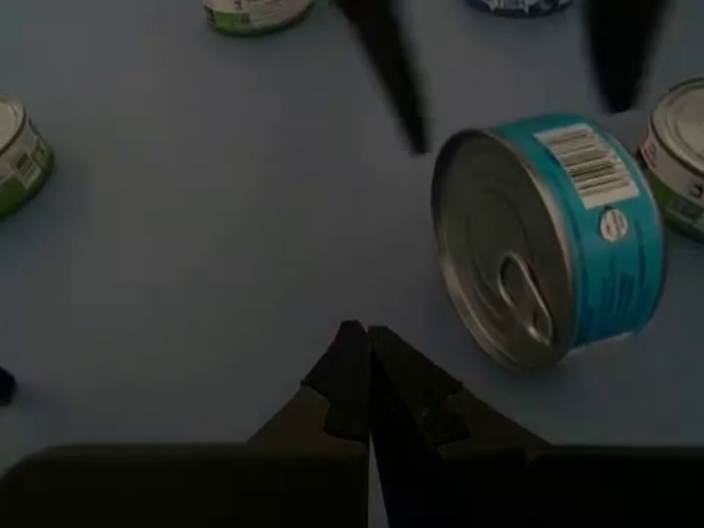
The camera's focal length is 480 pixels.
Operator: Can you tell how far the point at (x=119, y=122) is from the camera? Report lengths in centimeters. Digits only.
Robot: 29.7
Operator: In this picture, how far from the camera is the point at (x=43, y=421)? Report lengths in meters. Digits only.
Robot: 0.182
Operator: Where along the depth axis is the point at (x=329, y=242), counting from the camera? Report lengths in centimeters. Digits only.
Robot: 22.9
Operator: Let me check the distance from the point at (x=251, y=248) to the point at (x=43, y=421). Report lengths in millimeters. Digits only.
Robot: 113
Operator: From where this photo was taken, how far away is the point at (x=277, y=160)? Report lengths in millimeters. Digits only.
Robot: 268
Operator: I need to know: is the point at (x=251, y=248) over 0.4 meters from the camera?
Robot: no
